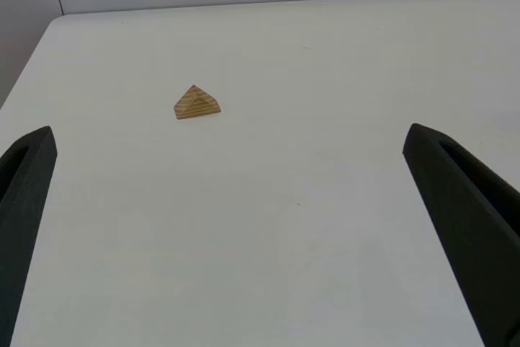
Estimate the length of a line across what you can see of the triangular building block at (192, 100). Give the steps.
True size ~ 4.2 cm
Edge pixels: (175, 104), (213, 97)
Apparent size = sqrt((213 - 175)**2 + (104 - 97)**2) = 39 px
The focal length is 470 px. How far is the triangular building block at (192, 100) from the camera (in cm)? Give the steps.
Distance from the camera = focal length * true size / apparent size = 470 * 4.2 / 39 = 50.6 cm
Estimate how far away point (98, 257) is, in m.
0.367
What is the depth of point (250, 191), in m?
0.412
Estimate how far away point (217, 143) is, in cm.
46.6
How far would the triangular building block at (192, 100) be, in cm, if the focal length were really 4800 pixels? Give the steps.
Distance from the camera = focal length * true size / apparent size = 4800 * 4.2 / 39 = 516.9 cm
